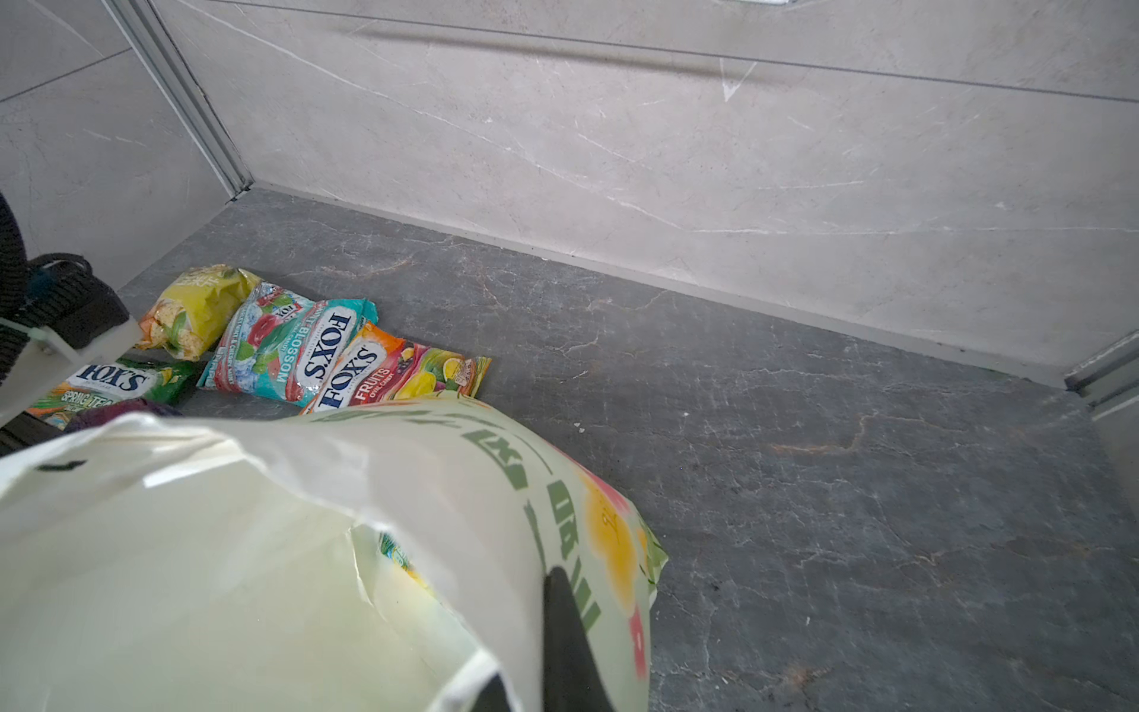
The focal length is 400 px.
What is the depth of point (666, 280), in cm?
49.9
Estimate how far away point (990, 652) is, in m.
0.29
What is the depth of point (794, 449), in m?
0.37
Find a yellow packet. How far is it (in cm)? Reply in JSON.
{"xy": [187, 317], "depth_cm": 42.0}
